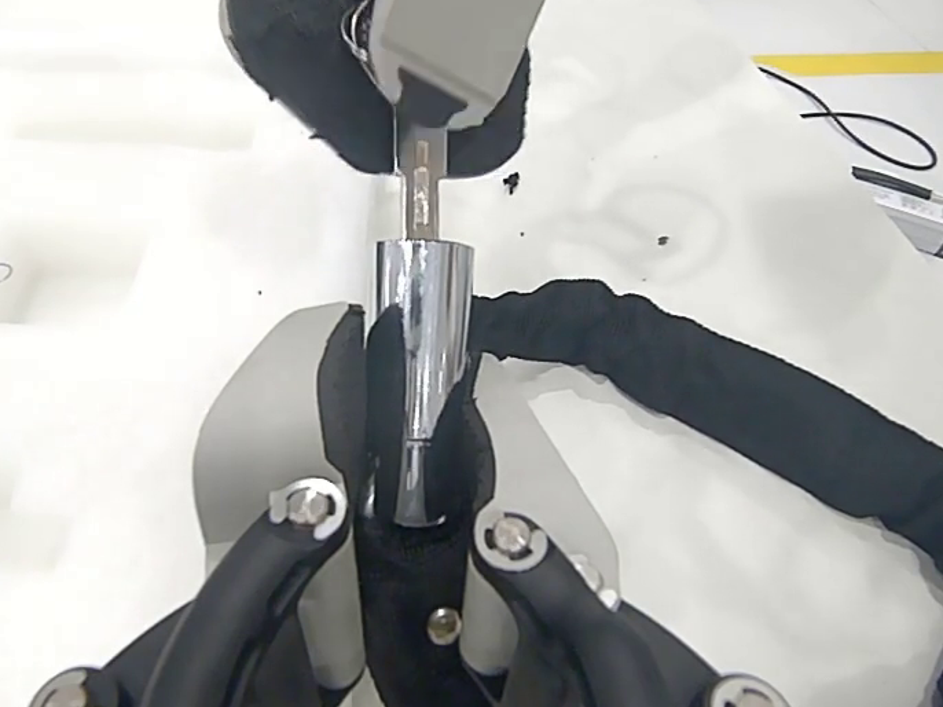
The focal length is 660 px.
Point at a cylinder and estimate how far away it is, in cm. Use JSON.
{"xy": [417, 341], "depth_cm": 11.6}
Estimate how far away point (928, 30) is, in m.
1.812
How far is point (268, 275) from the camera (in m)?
0.212
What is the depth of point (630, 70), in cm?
38.7
